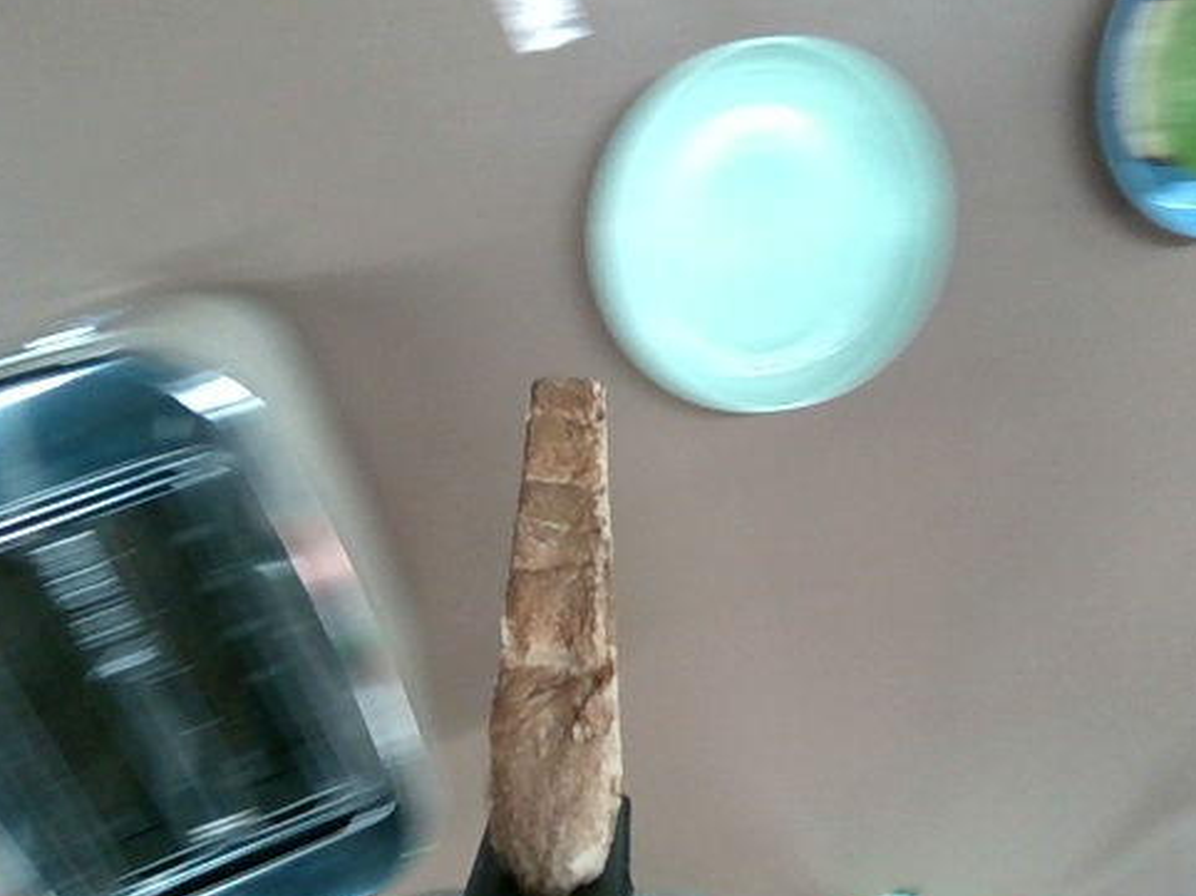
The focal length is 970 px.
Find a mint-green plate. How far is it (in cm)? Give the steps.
Position in the image: (772, 189)
Edge pixels: (771, 38), (771, 410)
Apparent span = 410 − 38 = 372 px
Physical span ≈ 19.9 cm
Depth = focal length × physical span / apparent span = 970 × 19.9 / 372 = 51.9 cm
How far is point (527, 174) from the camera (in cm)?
50.3
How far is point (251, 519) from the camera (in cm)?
33.8
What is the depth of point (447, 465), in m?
0.536
